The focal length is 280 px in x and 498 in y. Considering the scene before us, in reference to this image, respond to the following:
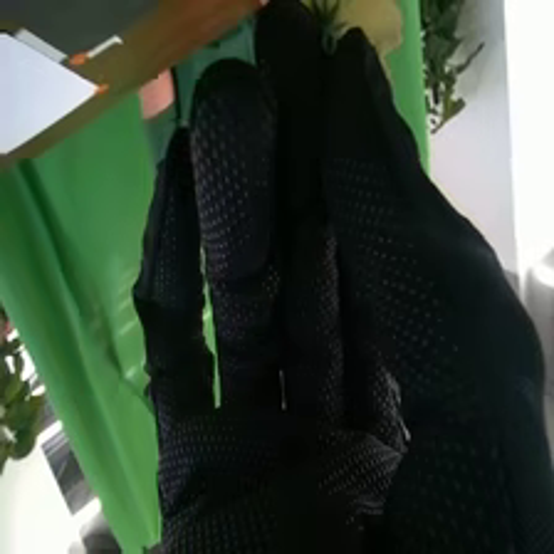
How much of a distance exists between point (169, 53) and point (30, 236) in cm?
86.7

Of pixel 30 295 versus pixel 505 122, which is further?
pixel 505 122

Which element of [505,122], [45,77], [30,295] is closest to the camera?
[45,77]

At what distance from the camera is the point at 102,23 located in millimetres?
176

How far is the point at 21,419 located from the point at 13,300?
171.5cm

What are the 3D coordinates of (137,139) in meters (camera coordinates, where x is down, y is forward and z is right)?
(-0.252, 0.917, -0.470)

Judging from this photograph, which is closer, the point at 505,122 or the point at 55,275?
the point at 55,275

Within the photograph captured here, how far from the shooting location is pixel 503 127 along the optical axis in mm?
2473

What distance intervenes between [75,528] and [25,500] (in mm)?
528

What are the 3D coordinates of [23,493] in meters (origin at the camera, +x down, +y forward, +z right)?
(0.971, 2.197, -2.026)

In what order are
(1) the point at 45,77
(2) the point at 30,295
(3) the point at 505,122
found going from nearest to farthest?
(1) the point at 45,77 → (2) the point at 30,295 → (3) the point at 505,122

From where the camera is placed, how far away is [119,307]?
96.1cm

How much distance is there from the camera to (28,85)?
184 millimetres

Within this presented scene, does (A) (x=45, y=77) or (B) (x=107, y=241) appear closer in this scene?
(A) (x=45, y=77)

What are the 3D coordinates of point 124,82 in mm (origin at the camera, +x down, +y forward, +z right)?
(-107, 274, -153)

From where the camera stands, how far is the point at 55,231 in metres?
0.880

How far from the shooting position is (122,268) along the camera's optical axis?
3.110ft

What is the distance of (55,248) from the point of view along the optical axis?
88.5 cm

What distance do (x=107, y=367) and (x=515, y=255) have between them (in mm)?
3446

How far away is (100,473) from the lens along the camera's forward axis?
3.122 feet

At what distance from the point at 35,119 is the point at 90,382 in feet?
2.932

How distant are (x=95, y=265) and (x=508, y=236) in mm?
3397

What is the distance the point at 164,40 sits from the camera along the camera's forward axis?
0.245 m
